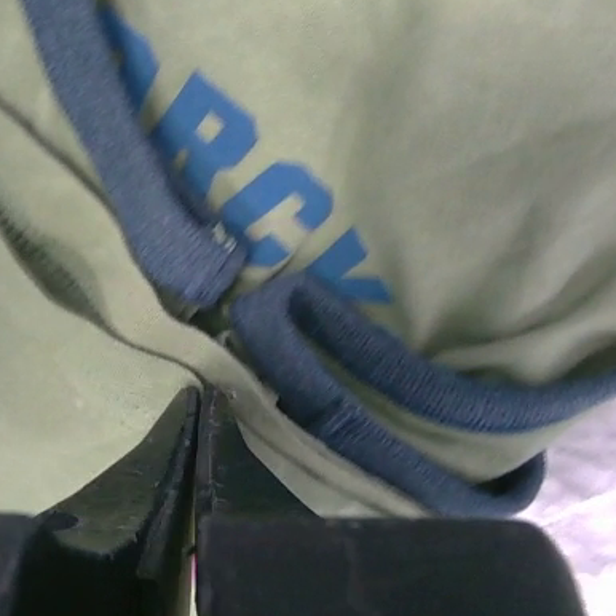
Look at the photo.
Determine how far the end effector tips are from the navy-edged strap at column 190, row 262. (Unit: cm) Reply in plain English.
The gap is 3.4 centimetres.
